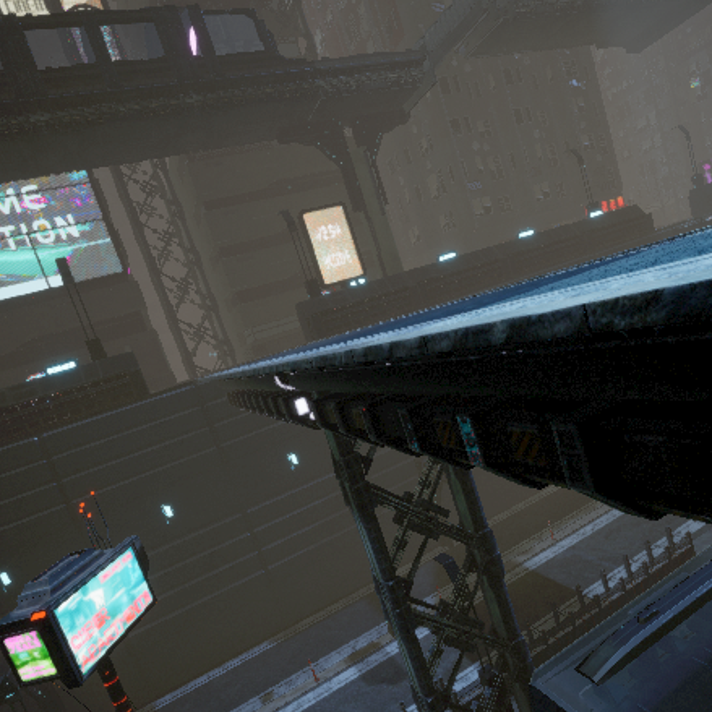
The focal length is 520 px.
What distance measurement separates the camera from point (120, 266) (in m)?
31.6

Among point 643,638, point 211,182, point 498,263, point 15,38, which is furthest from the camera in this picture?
point 211,182

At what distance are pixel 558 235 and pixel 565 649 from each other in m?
23.0

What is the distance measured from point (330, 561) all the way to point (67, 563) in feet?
51.7

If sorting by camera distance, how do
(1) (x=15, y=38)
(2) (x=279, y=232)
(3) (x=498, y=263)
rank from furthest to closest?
1. (2) (x=279, y=232)
2. (3) (x=498, y=263)
3. (1) (x=15, y=38)

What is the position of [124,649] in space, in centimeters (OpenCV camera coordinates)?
(-940, 1202, 2089)

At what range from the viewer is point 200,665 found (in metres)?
22.0

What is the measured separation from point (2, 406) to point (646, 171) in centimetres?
8308

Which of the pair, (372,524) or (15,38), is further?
(15,38)

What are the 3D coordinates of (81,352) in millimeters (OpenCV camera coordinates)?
(-15539, -39, 30849)

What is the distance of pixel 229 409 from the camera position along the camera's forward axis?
2296 cm

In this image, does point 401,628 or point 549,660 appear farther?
point 549,660

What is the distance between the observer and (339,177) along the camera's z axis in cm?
3845

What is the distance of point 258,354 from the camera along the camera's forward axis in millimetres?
34227

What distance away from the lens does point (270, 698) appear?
1883 centimetres

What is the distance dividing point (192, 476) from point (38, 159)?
50.3 feet

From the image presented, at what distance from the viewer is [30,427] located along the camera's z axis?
2097 cm

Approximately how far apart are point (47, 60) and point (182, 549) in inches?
2946

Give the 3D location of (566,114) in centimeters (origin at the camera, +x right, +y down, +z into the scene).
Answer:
(1746, -1969, 4337)

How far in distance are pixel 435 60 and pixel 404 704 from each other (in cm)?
3012

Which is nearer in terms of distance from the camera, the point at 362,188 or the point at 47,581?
the point at 47,581

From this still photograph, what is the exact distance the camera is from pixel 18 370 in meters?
29.7

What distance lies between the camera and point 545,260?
3034 cm
